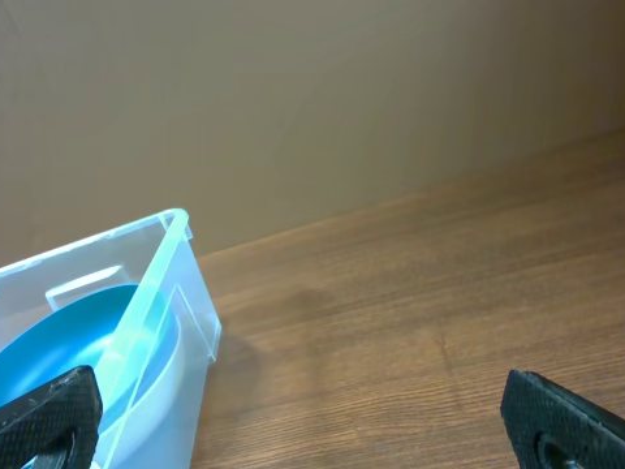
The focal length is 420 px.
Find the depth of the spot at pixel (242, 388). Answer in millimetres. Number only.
374
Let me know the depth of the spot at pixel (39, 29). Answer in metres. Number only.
0.50
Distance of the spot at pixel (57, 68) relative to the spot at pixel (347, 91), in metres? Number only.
0.37
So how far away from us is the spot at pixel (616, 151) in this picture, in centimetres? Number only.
53
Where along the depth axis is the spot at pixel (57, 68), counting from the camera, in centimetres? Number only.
52
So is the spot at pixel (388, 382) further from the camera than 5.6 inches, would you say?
Yes.
